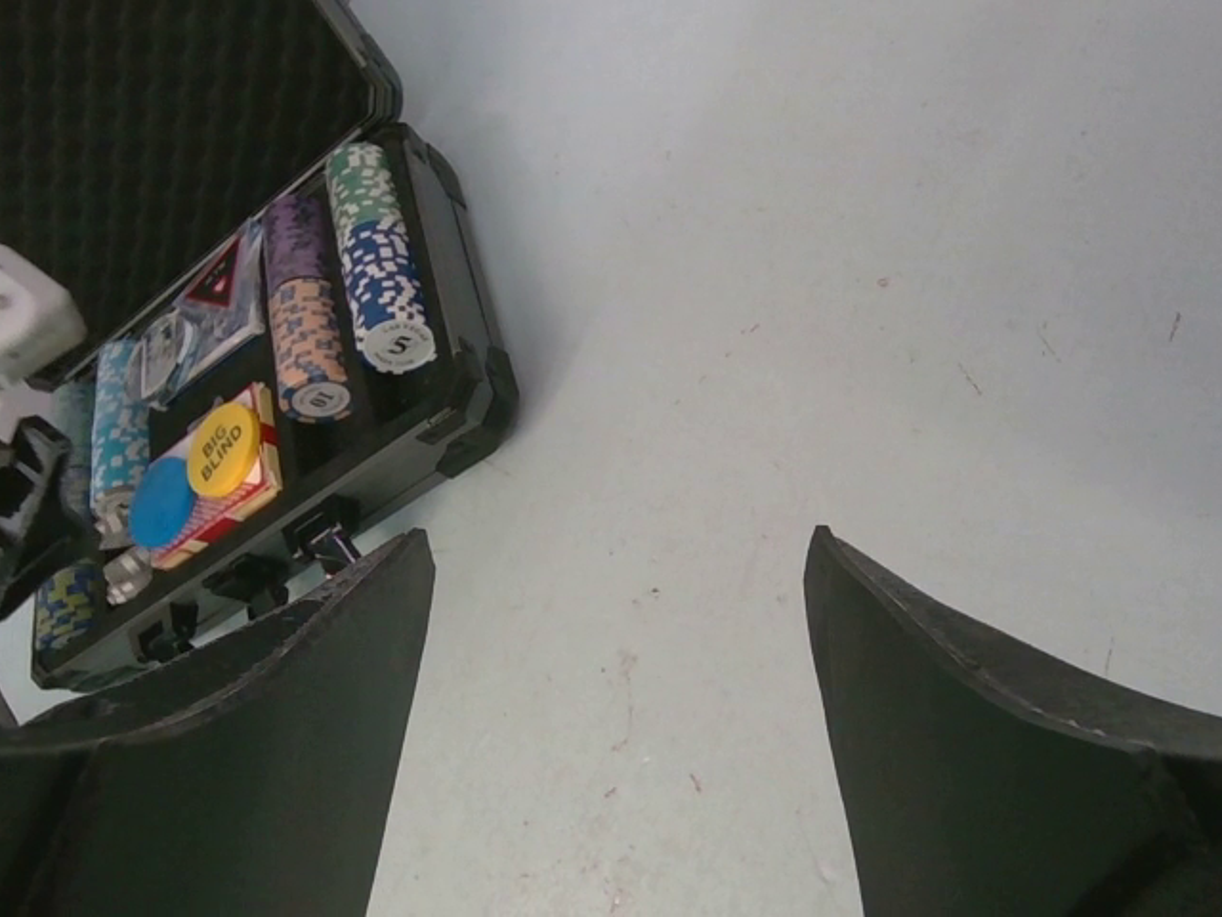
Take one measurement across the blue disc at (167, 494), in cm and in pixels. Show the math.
True span ≈ 4.9 cm
Edge pixels: (143, 544), (184, 460)
Span in the image = sqrt((184 - 143)^2 + (544 - 460)^2) = 93 px
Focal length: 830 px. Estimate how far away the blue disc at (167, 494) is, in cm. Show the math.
Distance = focal length * true span / span in the image = 830 * 4.9 / 93 = 43.7 cm
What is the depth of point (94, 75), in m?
0.494
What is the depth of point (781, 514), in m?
0.330
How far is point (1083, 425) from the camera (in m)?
0.284
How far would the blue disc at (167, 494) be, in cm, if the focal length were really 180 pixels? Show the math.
Distance = focal length * true span / span in the image = 180 * 4.9 / 93 = 9.5 cm
